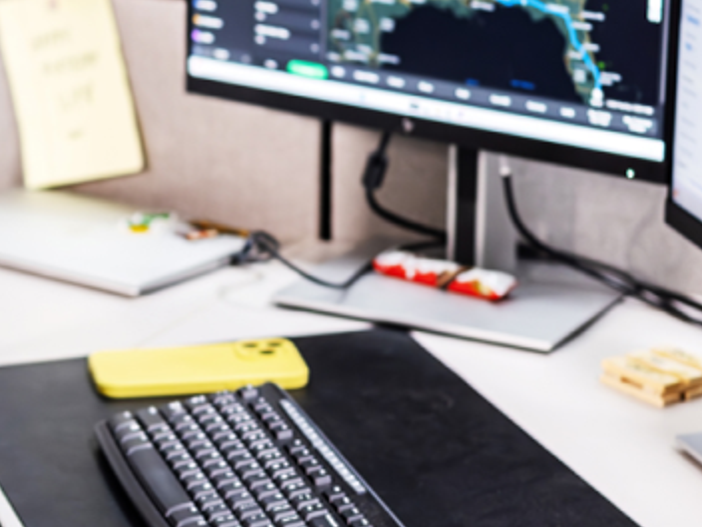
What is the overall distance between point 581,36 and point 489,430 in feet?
1.12

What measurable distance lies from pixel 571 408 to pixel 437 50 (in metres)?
0.34

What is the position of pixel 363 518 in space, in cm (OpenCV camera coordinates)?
(1, 16, 102)

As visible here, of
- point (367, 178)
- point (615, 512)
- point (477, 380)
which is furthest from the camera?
point (367, 178)

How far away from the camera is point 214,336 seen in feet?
4.54

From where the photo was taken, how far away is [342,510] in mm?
1032

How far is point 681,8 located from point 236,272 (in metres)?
0.49

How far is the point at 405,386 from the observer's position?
1.29 m

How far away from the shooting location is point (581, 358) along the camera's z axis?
4.45 feet

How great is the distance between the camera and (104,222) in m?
1.63

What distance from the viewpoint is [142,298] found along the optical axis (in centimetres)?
147

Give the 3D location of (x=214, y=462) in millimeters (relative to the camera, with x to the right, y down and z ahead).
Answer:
(-90, 131, 1089)

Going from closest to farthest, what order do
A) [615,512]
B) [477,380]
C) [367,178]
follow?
[615,512] → [477,380] → [367,178]

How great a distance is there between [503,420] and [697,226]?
0.70 ft

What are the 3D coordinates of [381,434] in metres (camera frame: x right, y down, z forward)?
(0.02, 0.12, 1.20)

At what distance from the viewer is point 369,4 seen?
4.71ft

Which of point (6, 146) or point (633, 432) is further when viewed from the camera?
point (6, 146)

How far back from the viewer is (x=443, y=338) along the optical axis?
1.40 m

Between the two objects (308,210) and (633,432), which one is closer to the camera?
(633,432)

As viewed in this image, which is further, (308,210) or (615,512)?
(308,210)

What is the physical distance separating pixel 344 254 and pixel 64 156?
0.31 meters

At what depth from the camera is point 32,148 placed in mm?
1672

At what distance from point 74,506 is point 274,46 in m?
0.56
